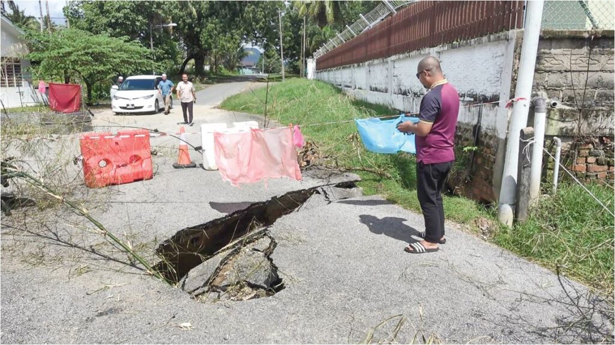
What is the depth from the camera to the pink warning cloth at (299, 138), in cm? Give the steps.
Edge pixels: (295, 125), (301, 148)
Actual span parallel to the image plane ≈ 32.3 cm
Span in pixels = √((301 − 295)² + (148 − 125)²) = 24 px
Focal length ≈ 430 px
Depth = focal length × actual span / span in pixels = 430 × 32.3 / 24 = 578.7 cm
